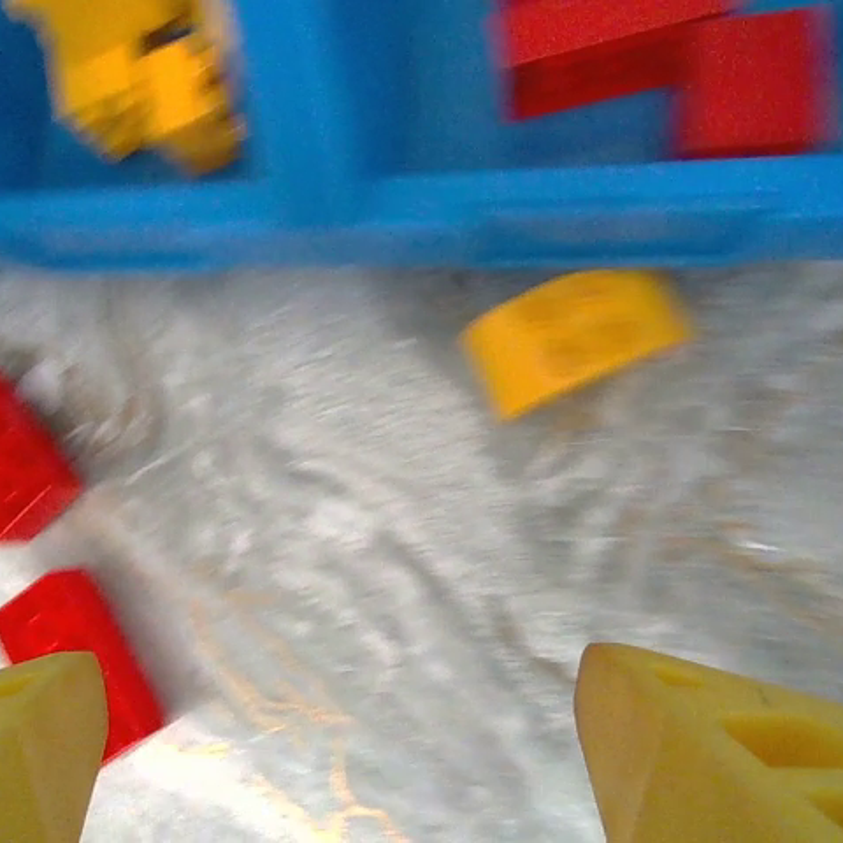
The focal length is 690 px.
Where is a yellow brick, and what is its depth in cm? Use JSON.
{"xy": [564, 334], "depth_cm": 20.2}
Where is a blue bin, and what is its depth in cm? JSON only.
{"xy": [385, 158], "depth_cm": 21.0}
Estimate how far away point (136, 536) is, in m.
0.251
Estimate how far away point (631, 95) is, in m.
0.223
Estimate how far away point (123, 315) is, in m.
0.266
